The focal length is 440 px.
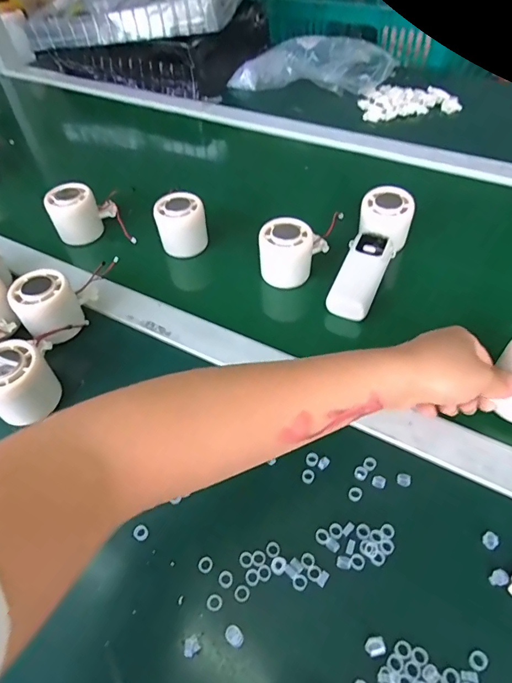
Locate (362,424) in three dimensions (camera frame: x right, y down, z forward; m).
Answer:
(0.088, 0.069, 0.365)

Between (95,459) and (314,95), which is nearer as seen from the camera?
(95,459)

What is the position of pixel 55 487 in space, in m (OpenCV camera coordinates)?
(-0.094, 0.068, 0.206)

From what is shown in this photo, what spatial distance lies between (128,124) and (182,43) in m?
0.24

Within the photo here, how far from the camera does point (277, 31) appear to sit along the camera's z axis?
1019mm

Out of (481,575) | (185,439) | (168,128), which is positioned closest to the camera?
(185,439)

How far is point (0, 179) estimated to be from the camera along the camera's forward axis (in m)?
0.66

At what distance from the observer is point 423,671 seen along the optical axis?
26.4 centimetres

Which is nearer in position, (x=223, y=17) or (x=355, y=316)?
(x=355, y=316)

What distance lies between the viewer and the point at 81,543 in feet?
0.71

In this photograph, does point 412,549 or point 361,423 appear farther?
point 361,423

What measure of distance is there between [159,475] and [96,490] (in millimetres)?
34

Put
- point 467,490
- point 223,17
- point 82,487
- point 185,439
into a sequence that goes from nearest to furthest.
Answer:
1. point 82,487
2. point 185,439
3. point 467,490
4. point 223,17

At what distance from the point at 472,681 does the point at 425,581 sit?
55mm

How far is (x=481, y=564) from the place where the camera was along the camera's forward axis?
29.9 cm

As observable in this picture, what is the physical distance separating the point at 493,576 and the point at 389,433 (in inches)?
4.59

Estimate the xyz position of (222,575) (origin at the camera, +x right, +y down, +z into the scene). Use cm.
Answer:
(-2.3, 16.0, 30.2)

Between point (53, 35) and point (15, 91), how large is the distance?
260mm

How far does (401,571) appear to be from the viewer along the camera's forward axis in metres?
0.30

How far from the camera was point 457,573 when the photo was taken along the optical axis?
0.973ft

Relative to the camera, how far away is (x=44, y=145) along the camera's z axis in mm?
1093

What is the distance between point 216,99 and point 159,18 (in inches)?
6.49

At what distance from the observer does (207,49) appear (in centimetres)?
77.5
